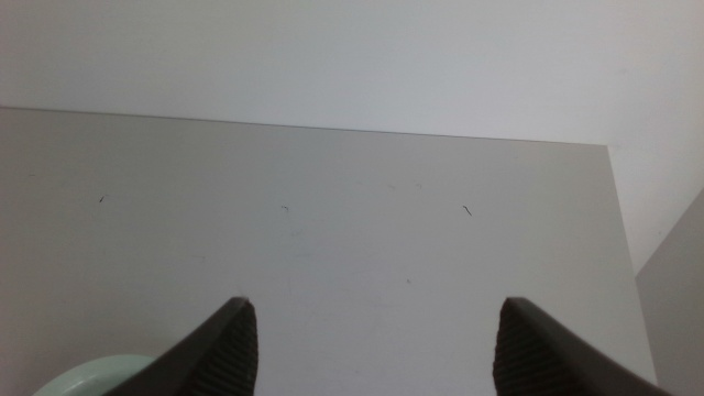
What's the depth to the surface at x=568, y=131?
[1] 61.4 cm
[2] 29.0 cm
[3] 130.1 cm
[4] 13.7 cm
1
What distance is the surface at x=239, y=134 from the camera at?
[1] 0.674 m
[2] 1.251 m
1
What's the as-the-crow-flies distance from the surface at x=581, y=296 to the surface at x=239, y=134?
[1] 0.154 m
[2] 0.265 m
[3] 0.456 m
3
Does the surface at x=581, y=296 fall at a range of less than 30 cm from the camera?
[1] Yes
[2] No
2
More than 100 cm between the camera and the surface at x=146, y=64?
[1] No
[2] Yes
1
